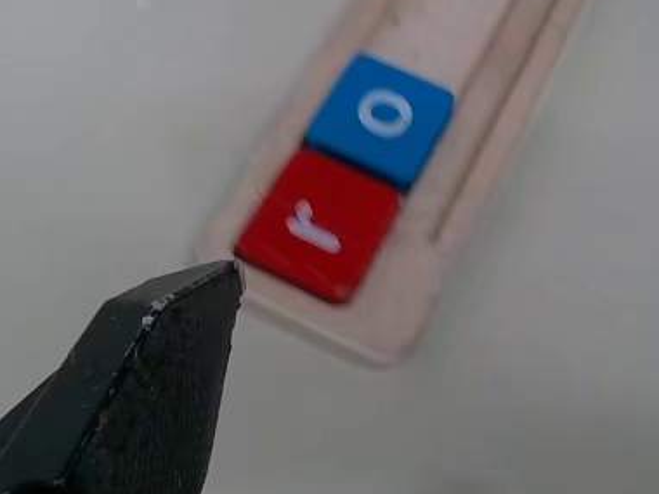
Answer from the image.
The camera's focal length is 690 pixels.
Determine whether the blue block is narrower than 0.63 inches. No.
